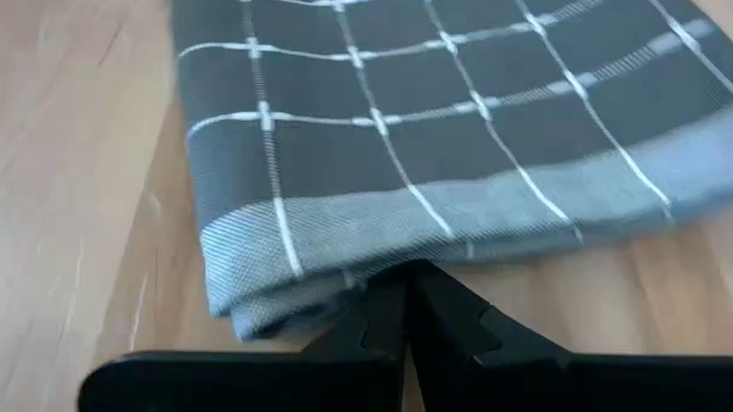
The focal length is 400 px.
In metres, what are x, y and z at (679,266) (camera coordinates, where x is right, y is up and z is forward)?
(0.100, -0.019, 0.124)

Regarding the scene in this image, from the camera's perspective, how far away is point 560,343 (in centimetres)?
10.9

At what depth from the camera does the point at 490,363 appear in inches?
2.11

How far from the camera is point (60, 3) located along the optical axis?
0.489 ft

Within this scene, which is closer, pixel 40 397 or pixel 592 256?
pixel 40 397

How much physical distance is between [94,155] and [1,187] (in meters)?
0.025

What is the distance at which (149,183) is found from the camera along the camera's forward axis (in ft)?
0.394

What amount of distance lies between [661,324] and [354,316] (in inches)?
3.99

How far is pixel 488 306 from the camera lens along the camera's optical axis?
0.074 metres

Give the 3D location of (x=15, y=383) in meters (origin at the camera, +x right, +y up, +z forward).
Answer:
(-0.083, -0.042, 0.094)

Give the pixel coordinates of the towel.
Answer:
(442, 128)

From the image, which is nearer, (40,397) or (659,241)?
(40,397)

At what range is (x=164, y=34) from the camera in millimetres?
147

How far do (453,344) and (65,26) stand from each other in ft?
0.565

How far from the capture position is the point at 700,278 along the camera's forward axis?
123 millimetres

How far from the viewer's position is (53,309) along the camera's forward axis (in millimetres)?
102

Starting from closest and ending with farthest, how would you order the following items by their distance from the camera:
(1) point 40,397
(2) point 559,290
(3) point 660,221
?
(1) point 40,397
(2) point 559,290
(3) point 660,221
